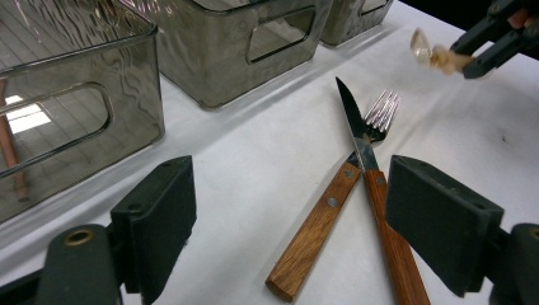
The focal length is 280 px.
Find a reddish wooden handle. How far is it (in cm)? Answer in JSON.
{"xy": [289, 273], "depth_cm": 13.8}
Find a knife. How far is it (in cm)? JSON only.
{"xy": [408, 289], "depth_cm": 14.3}
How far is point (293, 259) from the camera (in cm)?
14.3
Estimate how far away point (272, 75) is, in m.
0.252
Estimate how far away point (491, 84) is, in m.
0.344
